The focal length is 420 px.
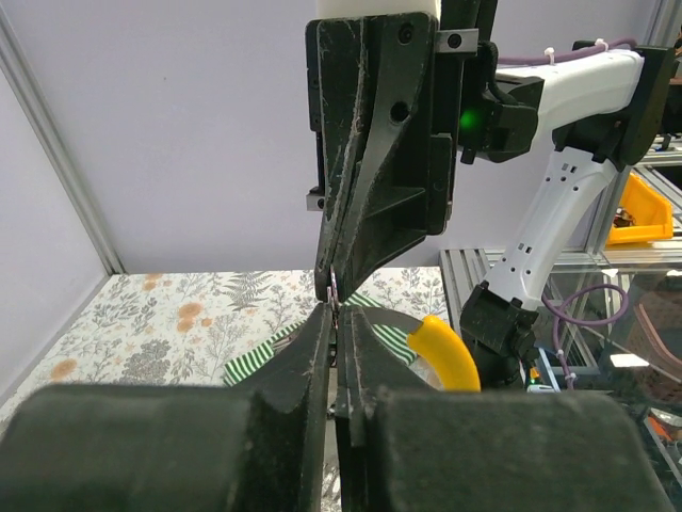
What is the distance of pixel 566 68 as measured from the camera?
1.162 feet

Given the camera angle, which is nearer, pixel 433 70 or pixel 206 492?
pixel 206 492

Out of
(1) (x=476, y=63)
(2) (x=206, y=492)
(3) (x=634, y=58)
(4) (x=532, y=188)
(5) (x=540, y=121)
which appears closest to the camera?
(2) (x=206, y=492)

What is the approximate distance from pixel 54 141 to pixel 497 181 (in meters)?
0.839

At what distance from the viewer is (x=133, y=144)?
78.2 cm

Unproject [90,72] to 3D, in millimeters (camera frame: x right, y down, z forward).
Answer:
(-439, -328, 710)

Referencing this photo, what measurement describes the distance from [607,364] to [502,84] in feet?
1.618

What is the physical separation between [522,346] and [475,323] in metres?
0.061

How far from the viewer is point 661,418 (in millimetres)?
526

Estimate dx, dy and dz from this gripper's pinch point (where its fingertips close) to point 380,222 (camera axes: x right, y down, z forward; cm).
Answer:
(2.1, -3.6, 3.9)

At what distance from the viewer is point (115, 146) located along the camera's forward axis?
0.787 metres

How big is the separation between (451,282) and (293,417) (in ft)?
2.536

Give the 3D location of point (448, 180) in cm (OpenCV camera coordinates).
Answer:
(5.1, -3.9, 20.1)

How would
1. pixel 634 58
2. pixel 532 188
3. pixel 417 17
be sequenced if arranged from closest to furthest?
pixel 417 17, pixel 634 58, pixel 532 188

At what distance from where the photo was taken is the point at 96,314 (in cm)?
80.3

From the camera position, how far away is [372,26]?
17.3 centimetres

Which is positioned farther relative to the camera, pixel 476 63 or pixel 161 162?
pixel 161 162

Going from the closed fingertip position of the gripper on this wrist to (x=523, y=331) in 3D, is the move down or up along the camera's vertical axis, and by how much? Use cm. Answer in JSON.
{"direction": "down", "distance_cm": 6.6}

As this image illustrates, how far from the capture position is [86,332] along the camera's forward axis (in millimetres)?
761

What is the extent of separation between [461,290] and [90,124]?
0.756m

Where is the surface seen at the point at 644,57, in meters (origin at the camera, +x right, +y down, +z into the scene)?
(0.294, -0.199, 0.400)

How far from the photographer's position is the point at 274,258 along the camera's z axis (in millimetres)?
912

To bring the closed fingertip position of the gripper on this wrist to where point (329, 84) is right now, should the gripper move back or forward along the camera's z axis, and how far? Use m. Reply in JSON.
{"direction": "forward", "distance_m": 0.029}

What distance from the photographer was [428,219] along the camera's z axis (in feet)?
0.684

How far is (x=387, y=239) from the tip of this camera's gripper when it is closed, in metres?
0.061

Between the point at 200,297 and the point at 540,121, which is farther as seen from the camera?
the point at 200,297

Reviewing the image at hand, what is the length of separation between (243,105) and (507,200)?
20.63 inches
